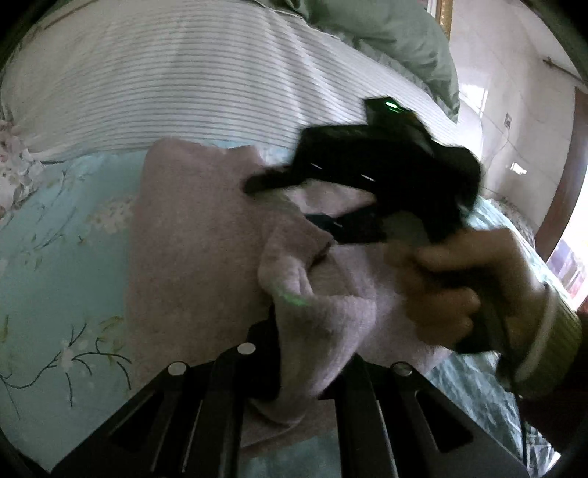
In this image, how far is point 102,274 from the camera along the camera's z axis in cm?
15.8

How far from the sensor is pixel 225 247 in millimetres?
153

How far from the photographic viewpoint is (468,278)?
0.104m

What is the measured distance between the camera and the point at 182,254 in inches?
5.43

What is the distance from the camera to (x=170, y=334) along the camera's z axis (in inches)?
4.21

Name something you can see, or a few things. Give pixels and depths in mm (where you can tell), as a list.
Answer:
- floral bedsheet (55, 235)
- striped pillow (183, 80): 255 mm

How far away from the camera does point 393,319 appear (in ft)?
0.542

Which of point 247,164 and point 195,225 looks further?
point 247,164

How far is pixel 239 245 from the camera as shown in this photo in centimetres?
15.8

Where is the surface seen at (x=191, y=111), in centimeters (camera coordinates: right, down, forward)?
(-15.8, -22.0, 29.5)

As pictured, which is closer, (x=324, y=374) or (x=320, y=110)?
(x=324, y=374)

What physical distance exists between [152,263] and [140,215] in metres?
0.043

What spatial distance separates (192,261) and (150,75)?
329 millimetres

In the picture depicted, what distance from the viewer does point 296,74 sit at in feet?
0.993

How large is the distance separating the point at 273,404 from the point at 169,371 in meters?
0.042

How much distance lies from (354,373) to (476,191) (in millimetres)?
123

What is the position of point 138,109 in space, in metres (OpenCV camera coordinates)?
(-0.244, -0.224, 0.257)

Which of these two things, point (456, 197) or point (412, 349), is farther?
point (412, 349)
